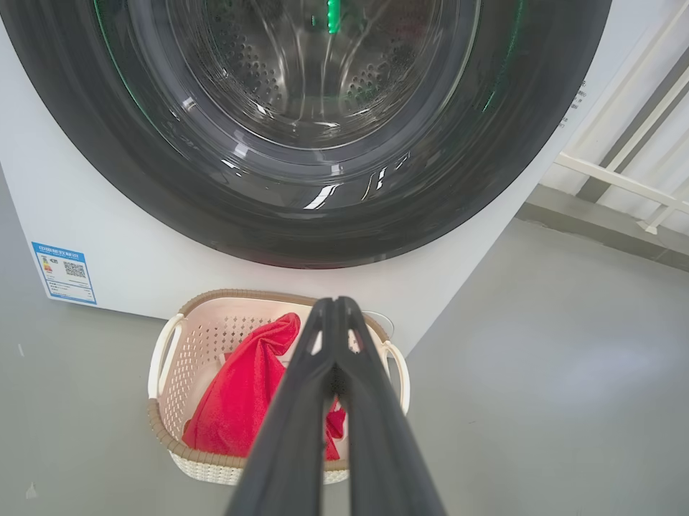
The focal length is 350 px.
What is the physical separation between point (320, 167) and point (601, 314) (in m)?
1.084

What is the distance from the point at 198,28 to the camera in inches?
13.75

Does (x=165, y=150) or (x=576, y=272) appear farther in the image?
(x=576, y=272)

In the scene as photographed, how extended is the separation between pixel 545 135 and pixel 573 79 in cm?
5.1

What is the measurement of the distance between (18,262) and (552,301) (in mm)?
1291

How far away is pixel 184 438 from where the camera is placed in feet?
1.345

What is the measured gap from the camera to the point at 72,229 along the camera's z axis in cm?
44.3

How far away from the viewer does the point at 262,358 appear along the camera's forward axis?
0.430 m

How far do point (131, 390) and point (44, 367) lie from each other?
13.0 centimetres

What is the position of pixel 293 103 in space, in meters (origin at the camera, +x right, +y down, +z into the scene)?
(-0.056, -0.173, 0.396)

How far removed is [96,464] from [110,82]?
445 mm

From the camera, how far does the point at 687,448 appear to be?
0.743 metres

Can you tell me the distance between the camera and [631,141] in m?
1.397

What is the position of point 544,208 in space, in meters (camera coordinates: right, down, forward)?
(0.802, -0.194, 1.404)

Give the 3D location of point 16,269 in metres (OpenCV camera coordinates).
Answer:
(-0.571, 0.019, 0.577)

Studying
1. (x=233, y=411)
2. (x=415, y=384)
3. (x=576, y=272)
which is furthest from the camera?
(x=576, y=272)

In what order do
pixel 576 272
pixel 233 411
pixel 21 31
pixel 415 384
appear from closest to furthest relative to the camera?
pixel 21 31 < pixel 233 411 < pixel 415 384 < pixel 576 272

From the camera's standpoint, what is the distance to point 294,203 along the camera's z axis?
39.8 centimetres

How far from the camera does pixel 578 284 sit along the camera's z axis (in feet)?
3.810

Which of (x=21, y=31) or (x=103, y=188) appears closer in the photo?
(x=21, y=31)

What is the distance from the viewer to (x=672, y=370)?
0.956 meters

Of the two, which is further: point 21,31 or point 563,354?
point 563,354

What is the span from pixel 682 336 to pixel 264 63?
149.9 centimetres
